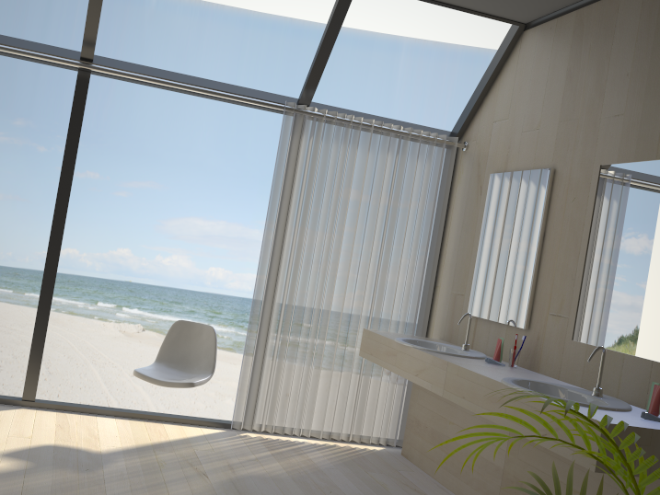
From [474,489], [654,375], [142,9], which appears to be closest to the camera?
[654,375]

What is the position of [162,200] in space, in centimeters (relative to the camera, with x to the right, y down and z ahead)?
(-313, -88, 1503)

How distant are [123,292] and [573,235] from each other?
39.0 ft

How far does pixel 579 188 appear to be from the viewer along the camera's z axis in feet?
13.7

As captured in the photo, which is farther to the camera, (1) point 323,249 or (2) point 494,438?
(1) point 323,249

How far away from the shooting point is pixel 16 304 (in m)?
14.3

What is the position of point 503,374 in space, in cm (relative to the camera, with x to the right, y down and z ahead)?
(81, 60, 390)

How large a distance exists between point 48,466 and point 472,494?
2201 mm

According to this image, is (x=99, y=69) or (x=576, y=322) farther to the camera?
(x=99, y=69)

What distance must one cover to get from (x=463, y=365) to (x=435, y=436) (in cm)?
107

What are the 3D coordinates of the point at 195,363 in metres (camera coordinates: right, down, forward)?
(-0.79, 0.68, 4.73)

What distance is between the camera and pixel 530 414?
1.72 metres

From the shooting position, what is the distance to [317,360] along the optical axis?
17.2ft

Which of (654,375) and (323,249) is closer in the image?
(654,375)

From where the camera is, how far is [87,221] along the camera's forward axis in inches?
578

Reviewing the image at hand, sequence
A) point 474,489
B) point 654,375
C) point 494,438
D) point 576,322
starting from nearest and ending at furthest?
1. point 494,438
2. point 654,375
3. point 576,322
4. point 474,489

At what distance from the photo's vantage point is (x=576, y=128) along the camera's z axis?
4297mm

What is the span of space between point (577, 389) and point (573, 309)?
0.50 m

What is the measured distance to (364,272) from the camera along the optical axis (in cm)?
529

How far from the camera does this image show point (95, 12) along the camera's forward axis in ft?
15.0

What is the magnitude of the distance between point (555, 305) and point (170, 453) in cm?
216

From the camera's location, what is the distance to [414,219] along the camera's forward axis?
17.6ft

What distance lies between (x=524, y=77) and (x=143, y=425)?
10.1ft
